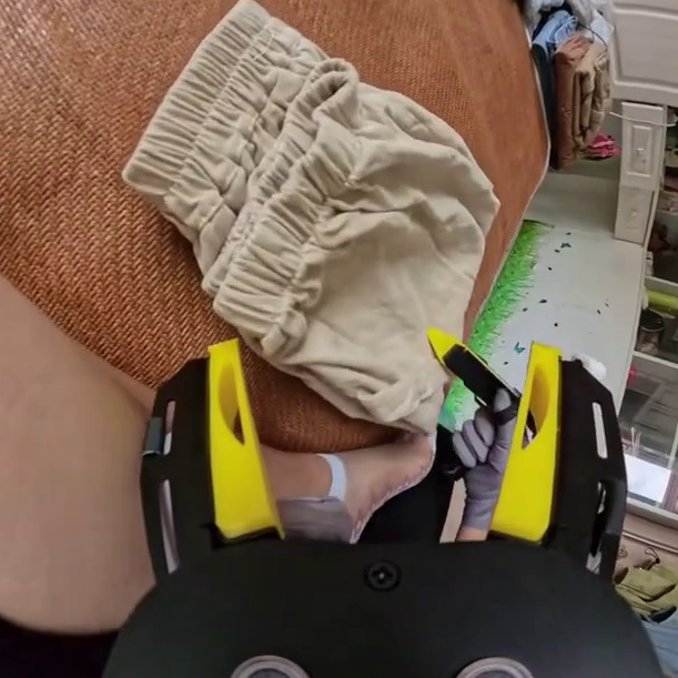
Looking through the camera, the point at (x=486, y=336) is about 65.5 in away.
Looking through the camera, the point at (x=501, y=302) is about 67.7 in away.
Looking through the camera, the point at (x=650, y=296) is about 50.1 in away.
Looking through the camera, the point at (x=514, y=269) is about 69.8 in away.
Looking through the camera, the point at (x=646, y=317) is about 50.6 in away.
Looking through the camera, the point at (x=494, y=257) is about 23.6 in away.
